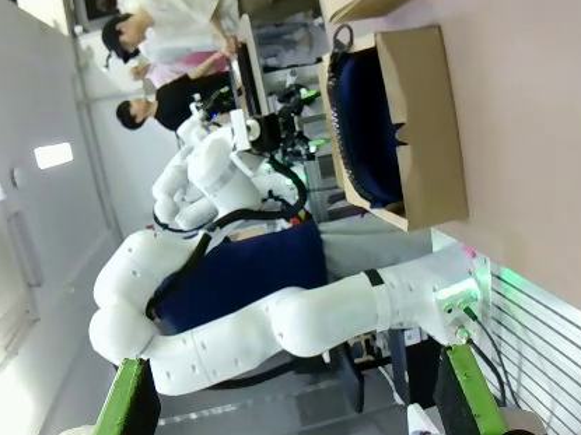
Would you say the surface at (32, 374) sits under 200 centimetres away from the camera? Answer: no
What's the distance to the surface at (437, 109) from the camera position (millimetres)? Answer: 585 millimetres
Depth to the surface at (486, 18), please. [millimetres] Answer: 472 millimetres
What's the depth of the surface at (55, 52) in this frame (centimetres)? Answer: 511.3 centimetres
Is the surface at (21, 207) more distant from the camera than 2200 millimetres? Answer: yes
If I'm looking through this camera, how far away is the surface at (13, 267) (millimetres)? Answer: 2990 millimetres
